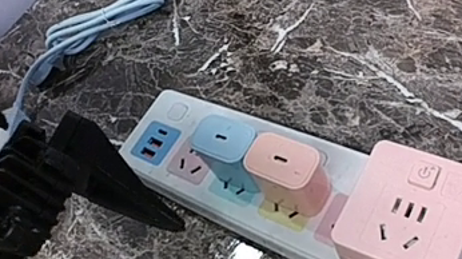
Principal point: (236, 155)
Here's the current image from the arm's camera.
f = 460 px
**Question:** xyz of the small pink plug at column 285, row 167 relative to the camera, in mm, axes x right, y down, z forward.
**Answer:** [27, 6, 251]

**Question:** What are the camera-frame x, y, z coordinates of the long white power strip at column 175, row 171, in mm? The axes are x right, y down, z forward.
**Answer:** [-44, 11, 333]

